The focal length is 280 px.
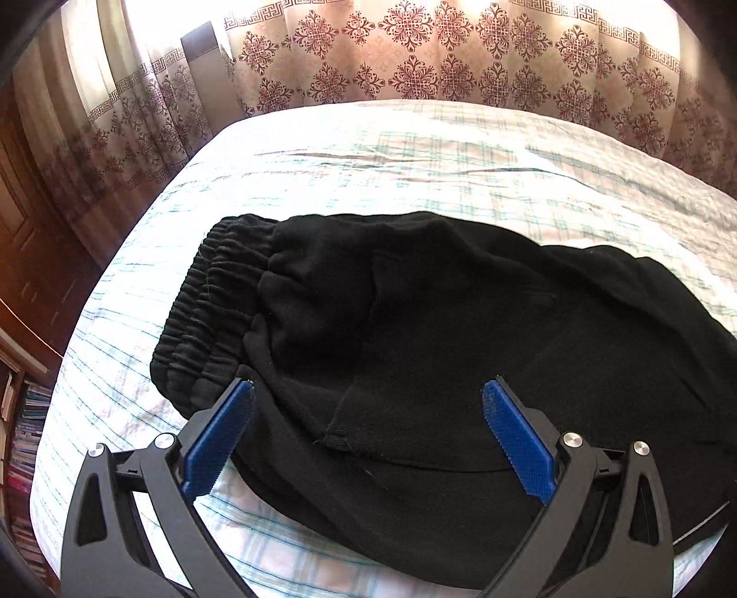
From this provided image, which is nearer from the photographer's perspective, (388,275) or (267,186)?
(388,275)

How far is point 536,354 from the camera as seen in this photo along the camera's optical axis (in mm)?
141

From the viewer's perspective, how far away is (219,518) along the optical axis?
0.12 meters

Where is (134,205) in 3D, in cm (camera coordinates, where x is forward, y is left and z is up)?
(90.8, 104.6, 43.9)

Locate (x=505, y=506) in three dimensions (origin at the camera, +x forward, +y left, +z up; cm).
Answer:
(8.9, -6.2, -9.0)

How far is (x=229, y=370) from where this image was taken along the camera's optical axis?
0.12 meters

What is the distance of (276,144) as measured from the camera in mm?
340

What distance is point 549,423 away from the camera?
2.79 inches

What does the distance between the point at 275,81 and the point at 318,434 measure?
848 mm

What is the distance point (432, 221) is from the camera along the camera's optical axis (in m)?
0.16

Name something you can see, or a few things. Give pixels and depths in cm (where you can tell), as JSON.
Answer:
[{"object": "elastic waistband", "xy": [207, 313], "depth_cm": 13.0}, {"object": "bed", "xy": [415, 152], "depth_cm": 30.4}, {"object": "bookshelf", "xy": [19, 442]}]

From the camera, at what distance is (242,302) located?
0.14 meters

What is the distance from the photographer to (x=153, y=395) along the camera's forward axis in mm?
163

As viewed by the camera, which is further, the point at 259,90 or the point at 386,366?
the point at 259,90

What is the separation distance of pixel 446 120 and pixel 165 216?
423 millimetres

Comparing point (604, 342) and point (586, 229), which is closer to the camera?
point (604, 342)

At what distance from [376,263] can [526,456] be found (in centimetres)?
11.4

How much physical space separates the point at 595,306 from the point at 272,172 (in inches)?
13.93
